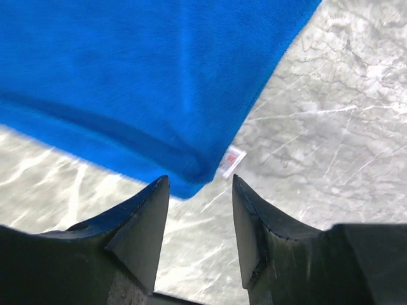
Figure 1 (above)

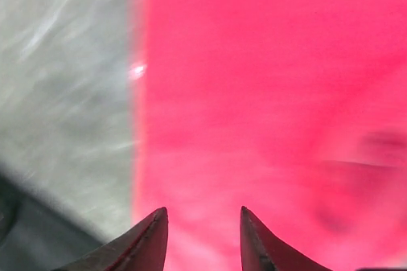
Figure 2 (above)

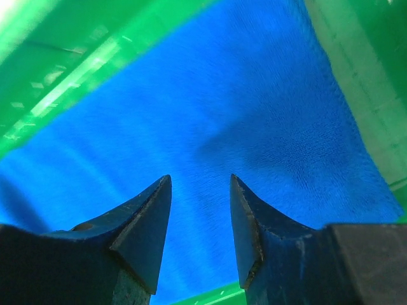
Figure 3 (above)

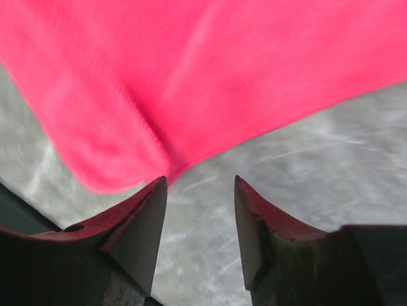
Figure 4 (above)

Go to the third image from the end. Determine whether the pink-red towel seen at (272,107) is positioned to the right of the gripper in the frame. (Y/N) Y
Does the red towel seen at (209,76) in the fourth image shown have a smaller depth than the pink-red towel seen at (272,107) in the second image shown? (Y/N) Y
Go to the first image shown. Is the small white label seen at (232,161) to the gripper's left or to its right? right
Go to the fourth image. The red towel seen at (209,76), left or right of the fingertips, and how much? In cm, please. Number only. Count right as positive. 0.6
